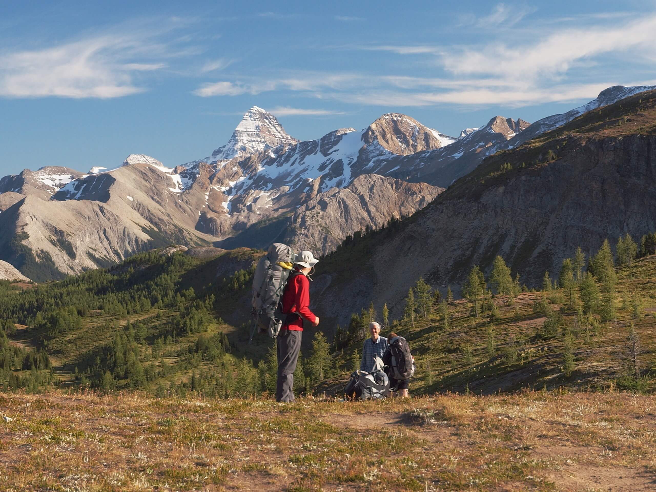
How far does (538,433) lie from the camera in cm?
1575

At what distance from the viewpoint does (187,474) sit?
39.1 ft

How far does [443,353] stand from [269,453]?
141ft

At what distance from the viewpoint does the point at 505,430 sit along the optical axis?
1591 centimetres

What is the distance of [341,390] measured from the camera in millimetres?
51875

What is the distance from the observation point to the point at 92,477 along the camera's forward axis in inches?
450

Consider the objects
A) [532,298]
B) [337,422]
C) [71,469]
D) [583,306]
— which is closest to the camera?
[71,469]

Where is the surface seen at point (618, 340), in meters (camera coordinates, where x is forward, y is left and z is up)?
(35.72, -19.06, -6.21)

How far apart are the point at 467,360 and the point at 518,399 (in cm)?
2772

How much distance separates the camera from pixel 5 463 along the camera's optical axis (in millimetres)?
12047

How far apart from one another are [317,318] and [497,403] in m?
7.71

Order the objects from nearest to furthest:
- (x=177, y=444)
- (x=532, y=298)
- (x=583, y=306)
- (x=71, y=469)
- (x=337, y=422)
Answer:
(x=71, y=469), (x=177, y=444), (x=337, y=422), (x=583, y=306), (x=532, y=298)

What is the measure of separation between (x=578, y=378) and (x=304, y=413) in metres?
18.0

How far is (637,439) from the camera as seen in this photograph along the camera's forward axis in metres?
15.2

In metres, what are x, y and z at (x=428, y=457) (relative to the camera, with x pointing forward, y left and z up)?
(13.41, -2.47, -5.22)

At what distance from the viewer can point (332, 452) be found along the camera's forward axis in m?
13.7

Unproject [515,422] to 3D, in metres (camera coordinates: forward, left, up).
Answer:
(16.78, -5.77, -5.43)

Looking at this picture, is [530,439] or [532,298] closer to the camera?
[530,439]

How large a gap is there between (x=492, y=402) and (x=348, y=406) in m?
5.68

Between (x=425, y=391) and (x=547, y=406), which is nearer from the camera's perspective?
(x=547, y=406)

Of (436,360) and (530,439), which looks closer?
(530,439)

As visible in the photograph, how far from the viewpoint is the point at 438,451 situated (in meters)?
13.9

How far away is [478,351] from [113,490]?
44023mm
